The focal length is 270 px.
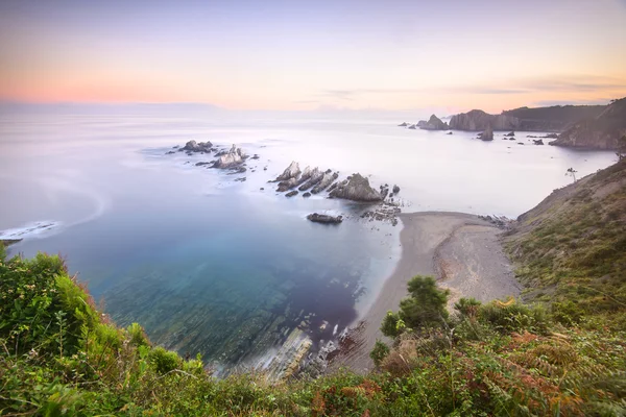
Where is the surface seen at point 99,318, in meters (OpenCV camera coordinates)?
(-5.65, 2.91, 7.09)

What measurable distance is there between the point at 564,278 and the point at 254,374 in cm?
2297

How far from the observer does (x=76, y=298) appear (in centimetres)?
629

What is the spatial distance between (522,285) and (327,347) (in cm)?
1762

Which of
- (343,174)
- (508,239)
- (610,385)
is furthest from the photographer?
(343,174)

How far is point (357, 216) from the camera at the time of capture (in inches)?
1640

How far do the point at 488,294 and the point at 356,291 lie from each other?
35.5 ft

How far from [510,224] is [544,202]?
5.65 meters

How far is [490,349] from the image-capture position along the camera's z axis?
548 cm

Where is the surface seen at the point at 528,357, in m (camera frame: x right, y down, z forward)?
(3.65, 2.52, 4.54)

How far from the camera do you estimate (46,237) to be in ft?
108

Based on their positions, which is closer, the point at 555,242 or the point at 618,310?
the point at 618,310

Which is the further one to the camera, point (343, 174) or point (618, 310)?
point (343, 174)

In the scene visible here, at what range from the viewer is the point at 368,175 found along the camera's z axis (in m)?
65.8

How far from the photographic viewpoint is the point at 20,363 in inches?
137

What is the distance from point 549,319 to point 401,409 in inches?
352

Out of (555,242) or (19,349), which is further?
(555,242)

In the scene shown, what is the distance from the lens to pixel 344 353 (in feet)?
57.7

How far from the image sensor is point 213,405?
5059mm

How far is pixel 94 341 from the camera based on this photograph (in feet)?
17.4

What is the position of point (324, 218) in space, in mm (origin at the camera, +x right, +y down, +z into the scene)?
(1781, 1471, 39750)

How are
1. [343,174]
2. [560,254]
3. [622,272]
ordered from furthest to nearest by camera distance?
[343,174] > [560,254] > [622,272]

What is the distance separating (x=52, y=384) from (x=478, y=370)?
227 inches
